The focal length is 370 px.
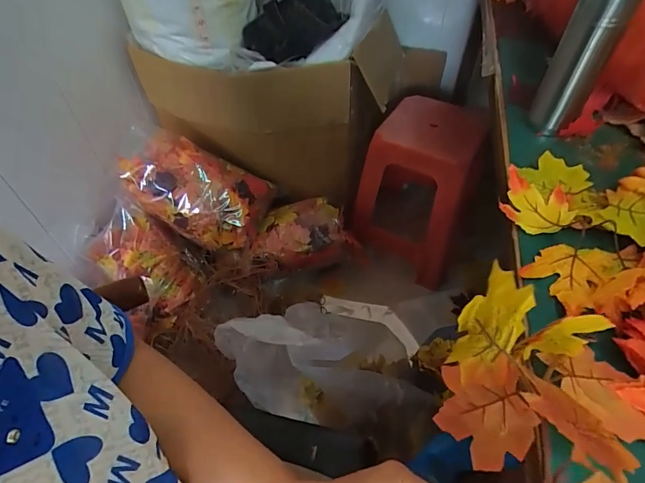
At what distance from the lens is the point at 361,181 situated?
117.2 centimetres

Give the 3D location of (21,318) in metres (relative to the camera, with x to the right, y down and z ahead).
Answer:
(-0.165, 0.042, 0.196)

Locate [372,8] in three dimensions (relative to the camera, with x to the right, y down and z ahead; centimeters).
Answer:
(12.6, -59.7, 95.7)

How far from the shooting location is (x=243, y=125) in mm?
1041

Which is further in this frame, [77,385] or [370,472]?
[370,472]

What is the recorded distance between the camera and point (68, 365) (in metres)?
0.214

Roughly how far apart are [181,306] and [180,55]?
2.309 feet

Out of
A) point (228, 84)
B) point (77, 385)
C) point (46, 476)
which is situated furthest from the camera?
point (228, 84)

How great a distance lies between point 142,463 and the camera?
23.8 centimetres

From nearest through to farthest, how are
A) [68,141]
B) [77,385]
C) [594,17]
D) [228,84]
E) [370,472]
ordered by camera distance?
[77,385] < [370,472] < [594,17] < [228,84] < [68,141]

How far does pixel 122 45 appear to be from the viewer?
1.016m

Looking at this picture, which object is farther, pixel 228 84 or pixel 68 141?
pixel 68 141

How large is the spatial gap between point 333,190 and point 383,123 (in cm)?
29.7

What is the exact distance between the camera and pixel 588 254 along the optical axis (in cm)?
41.9

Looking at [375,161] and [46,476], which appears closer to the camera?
[46,476]

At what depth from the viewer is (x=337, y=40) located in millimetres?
937

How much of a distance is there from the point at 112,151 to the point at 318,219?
0.632 metres

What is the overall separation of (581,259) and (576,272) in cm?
1.7

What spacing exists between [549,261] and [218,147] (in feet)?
3.215

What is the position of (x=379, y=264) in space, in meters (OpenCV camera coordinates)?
(0.195, 0.081, 1.315)

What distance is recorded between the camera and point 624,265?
1.366 ft

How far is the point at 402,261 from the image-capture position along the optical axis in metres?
1.289

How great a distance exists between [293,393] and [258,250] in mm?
506
